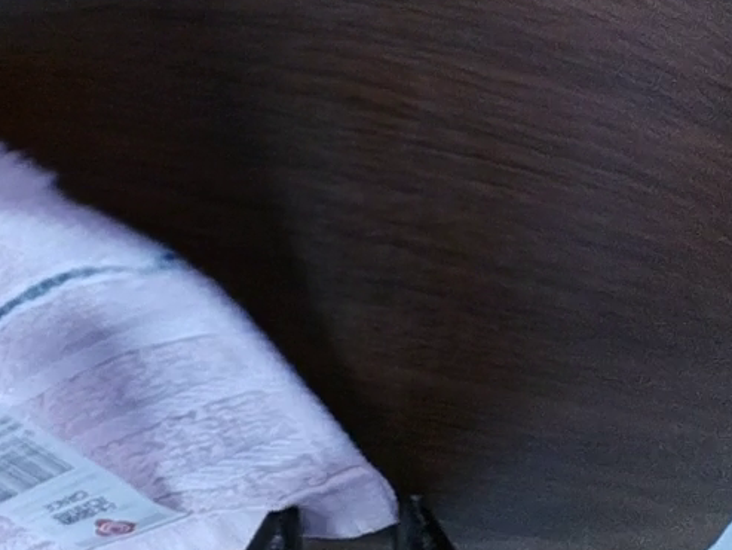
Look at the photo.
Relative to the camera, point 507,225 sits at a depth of 7 cm.
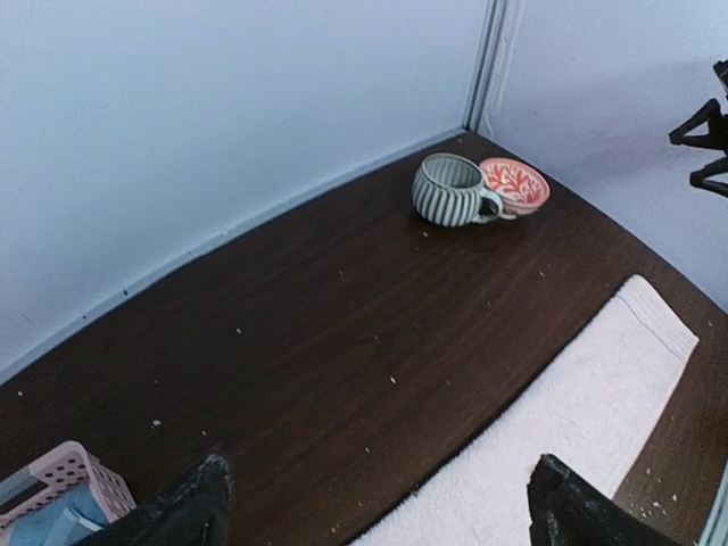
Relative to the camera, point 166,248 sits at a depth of 46 cm.
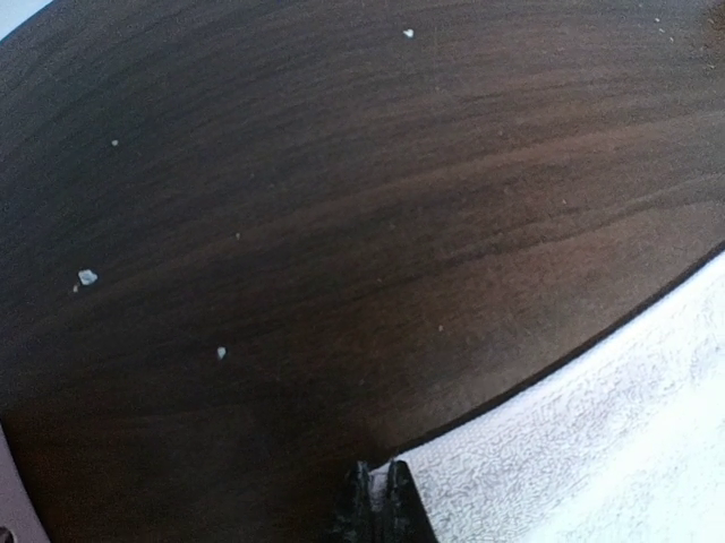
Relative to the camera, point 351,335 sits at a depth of 10 cm.
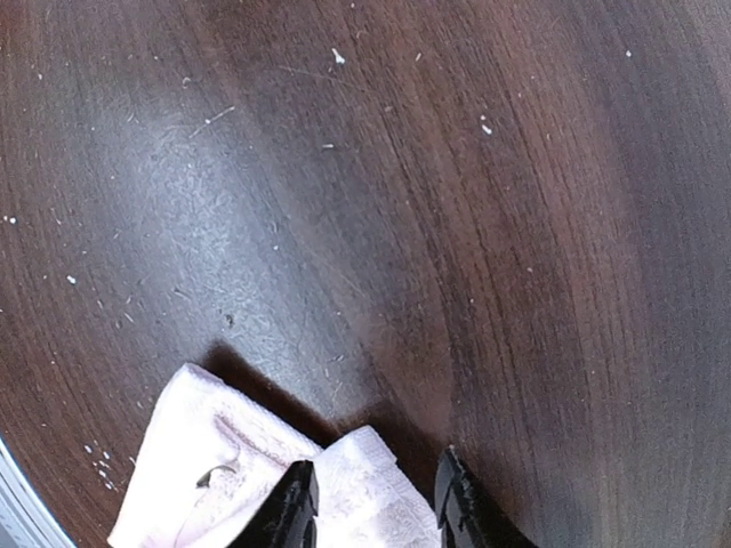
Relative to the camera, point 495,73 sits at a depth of 10 cm.
